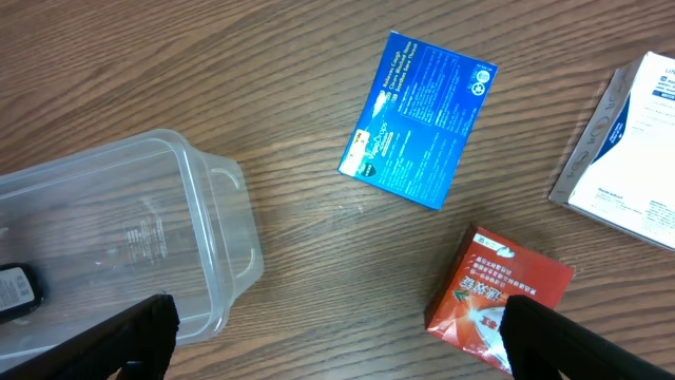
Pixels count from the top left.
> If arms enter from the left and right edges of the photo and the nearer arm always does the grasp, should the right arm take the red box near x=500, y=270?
yes
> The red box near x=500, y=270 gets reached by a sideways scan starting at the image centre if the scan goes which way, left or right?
right
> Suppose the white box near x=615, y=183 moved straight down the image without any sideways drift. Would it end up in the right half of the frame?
yes
